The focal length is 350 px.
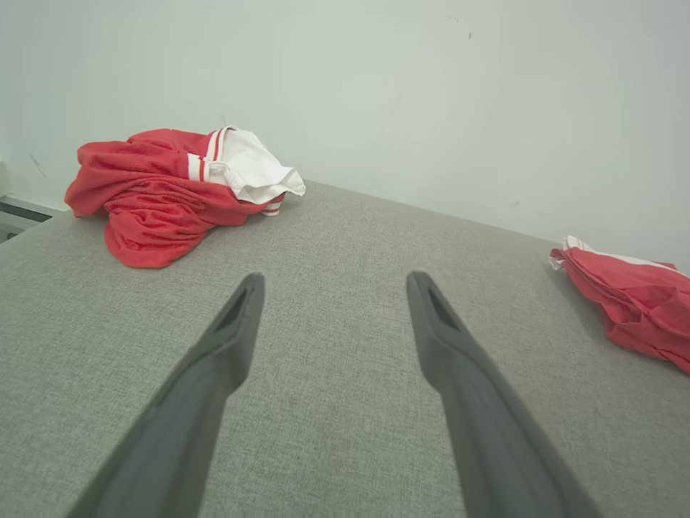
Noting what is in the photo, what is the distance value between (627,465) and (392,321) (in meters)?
0.177

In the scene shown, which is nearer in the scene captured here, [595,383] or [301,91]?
[595,383]

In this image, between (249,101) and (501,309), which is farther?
(249,101)

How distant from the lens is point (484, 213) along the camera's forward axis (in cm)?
68.3

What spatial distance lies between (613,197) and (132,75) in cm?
92.2

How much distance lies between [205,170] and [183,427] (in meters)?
0.281

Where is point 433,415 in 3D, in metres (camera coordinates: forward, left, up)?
(0.218, -0.056, -0.100)

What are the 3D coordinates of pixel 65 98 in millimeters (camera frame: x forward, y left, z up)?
(673, 570, 327)

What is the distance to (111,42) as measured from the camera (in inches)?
24.35

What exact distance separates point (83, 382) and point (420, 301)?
0.212 m

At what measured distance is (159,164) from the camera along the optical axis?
286mm

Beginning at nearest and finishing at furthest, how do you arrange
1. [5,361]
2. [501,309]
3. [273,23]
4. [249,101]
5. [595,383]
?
[5,361] < [595,383] < [501,309] < [273,23] < [249,101]

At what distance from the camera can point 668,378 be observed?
0.282 m

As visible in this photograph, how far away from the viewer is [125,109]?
67.1cm

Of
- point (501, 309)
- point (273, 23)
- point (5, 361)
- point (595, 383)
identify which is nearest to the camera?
point (5, 361)

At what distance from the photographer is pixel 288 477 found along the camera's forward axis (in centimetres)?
17.7

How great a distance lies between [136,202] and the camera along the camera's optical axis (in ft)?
0.901

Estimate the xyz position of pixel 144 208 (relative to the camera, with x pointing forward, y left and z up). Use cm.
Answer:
(27.7, 16.5, 4.2)

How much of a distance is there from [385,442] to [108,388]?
16.8 cm

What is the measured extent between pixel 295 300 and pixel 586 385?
0.756ft

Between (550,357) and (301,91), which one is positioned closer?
(550,357)

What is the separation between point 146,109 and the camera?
2.185 ft

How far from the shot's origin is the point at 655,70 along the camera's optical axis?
0.553 meters
